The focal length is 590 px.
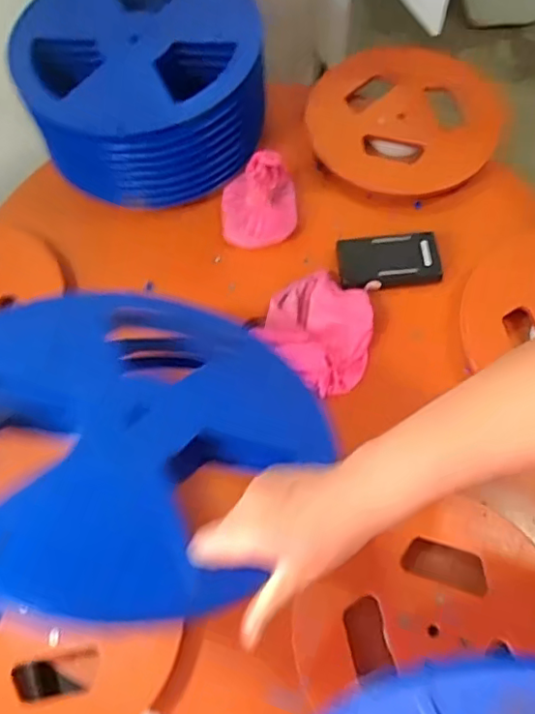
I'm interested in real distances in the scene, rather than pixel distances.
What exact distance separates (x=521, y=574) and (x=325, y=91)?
685mm

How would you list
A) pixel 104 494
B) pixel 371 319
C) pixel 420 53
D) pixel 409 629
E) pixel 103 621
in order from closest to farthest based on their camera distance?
pixel 103 621 < pixel 104 494 < pixel 409 629 < pixel 371 319 < pixel 420 53

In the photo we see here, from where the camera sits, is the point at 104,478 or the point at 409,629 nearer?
the point at 104,478

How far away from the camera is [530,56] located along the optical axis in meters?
1.40

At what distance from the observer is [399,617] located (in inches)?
23.62

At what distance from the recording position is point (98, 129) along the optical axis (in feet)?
2.28

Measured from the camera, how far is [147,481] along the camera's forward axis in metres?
0.42

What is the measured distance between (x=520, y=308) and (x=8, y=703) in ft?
2.33

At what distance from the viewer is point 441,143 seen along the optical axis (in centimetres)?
81.5

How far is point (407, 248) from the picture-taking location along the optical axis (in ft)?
2.50

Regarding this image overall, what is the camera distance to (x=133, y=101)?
704 millimetres

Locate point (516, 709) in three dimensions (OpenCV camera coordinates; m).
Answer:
(0.123, 0.175, 0.300)

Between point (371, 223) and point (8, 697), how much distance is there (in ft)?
2.26

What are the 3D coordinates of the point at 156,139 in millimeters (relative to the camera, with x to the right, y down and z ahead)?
(-133, -260, 699)

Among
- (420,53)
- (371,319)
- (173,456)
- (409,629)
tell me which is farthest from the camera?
(420,53)

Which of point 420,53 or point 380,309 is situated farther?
point 420,53

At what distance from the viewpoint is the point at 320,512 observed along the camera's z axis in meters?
0.37

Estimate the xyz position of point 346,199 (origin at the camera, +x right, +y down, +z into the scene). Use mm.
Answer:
(111, -221, 827)

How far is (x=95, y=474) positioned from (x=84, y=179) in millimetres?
491

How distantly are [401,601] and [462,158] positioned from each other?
1.861ft

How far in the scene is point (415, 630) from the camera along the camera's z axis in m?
0.60

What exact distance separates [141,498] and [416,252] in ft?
1.65
